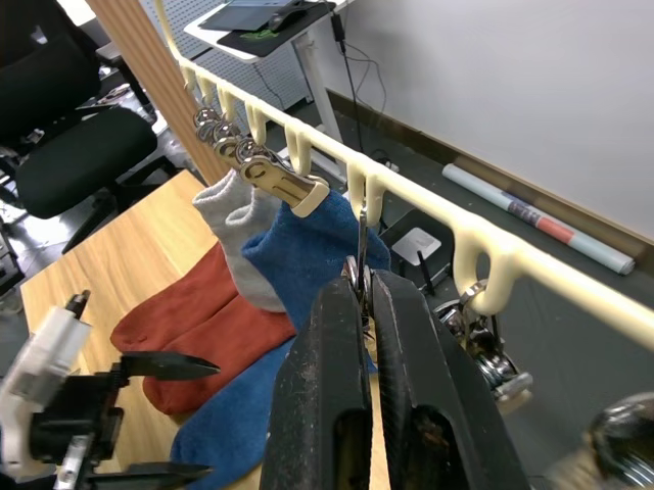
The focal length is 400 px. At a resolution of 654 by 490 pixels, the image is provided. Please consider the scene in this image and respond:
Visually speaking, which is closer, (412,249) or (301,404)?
(301,404)

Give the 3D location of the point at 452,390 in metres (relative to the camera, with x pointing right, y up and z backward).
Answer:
(0.019, -0.023, -0.062)

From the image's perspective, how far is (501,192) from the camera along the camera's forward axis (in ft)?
4.006

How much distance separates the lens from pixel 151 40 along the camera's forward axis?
1.444 feet

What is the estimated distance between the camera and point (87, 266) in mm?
562

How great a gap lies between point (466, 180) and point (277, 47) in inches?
27.83

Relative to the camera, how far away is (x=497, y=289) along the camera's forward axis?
95 mm

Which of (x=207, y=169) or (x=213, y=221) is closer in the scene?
(x=213, y=221)

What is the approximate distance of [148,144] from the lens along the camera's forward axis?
4.256 ft

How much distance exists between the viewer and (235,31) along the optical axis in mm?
1097

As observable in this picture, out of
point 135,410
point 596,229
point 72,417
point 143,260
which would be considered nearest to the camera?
point 72,417

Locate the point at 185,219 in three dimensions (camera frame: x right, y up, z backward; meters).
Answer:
(-0.204, 0.032, -0.569)

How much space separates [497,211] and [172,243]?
100.2 centimetres

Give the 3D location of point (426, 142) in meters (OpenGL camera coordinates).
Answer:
(0.350, 0.354, -1.411)

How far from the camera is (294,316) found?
0.271 metres

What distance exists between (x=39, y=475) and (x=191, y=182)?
0.455m

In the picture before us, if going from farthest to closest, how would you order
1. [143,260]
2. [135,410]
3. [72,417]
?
[143,260] → [135,410] → [72,417]

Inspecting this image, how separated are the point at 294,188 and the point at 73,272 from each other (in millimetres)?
520

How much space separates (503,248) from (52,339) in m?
0.266

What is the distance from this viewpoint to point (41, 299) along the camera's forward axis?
54.2 centimetres

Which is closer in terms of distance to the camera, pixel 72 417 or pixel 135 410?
pixel 72 417

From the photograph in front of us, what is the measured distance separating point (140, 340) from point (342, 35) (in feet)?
2.915

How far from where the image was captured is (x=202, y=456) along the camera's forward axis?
33.9cm
